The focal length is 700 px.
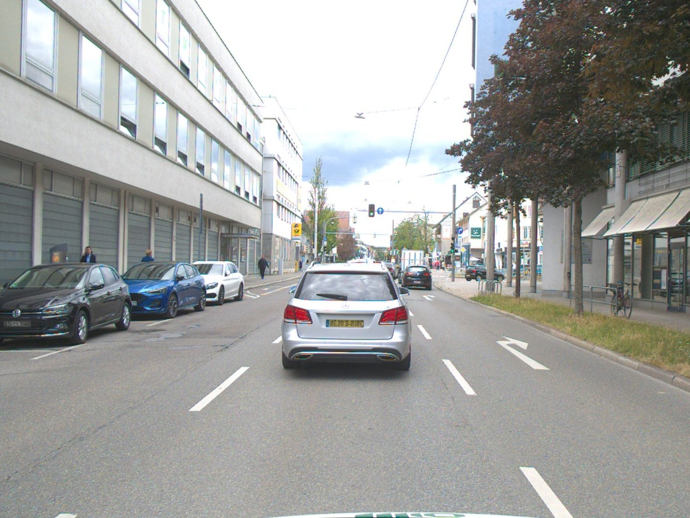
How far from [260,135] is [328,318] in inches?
2152

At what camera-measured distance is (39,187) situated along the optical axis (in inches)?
806

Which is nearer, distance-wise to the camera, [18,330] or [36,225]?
[18,330]

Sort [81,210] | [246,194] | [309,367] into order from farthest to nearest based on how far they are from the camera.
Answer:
[246,194] > [81,210] > [309,367]

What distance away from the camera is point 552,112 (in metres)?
18.7

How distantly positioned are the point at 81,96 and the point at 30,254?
191 inches

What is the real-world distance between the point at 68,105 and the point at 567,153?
14.1 meters

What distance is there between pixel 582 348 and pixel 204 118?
26622mm

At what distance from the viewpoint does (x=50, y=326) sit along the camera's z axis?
1241cm

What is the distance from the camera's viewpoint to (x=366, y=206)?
190 feet

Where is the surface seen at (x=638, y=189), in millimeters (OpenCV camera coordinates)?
(11643, -2612, 27133)

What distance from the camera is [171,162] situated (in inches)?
1192

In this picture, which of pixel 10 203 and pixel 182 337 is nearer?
pixel 182 337

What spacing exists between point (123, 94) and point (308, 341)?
61.5 ft

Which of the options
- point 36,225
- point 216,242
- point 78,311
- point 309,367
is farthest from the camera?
point 216,242

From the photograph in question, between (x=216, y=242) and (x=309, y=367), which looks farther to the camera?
(x=216, y=242)

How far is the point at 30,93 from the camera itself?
17.9 meters

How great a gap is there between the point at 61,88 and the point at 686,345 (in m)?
17.3

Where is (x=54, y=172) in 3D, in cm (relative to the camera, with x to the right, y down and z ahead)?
(-878, -250, 2147)

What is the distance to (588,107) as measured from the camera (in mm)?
17022

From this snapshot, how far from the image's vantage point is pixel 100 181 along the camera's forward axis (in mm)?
24315

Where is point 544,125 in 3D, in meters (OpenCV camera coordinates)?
(5.01, -3.18, 17.22)

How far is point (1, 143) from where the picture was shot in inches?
659
